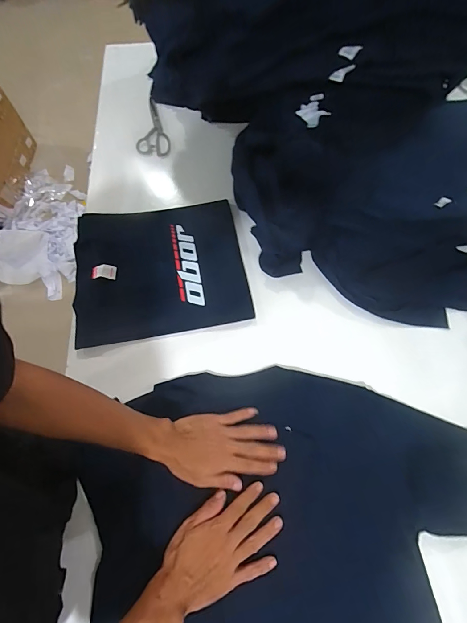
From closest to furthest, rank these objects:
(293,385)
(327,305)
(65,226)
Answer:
1. (293,385)
2. (327,305)
3. (65,226)

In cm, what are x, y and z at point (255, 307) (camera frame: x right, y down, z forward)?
(4.3, -0.9, 63.4)

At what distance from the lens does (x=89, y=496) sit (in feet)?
1.680

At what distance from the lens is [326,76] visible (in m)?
0.706

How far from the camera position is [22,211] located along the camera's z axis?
1.777 metres

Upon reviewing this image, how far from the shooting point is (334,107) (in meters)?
0.754

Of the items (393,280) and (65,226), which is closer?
(393,280)

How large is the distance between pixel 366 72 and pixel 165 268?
63.1 cm

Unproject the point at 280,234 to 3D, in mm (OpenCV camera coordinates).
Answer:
(97, -157, 650)

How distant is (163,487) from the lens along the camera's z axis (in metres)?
0.539

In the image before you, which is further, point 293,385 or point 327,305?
point 327,305

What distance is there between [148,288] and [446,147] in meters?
0.716

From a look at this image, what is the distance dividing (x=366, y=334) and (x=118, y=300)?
1.584 feet

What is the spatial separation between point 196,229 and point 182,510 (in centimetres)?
51.8

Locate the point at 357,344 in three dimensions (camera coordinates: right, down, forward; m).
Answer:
(0.232, 0.060, 0.613)

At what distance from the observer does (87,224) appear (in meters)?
0.676

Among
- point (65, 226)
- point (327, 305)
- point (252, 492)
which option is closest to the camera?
point (252, 492)

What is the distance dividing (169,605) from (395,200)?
0.739 meters

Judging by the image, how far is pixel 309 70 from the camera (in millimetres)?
684

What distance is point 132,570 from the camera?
50.1cm

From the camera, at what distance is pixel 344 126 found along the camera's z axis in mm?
780

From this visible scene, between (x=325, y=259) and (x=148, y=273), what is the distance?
0.361 metres

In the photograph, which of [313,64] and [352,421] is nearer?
[352,421]
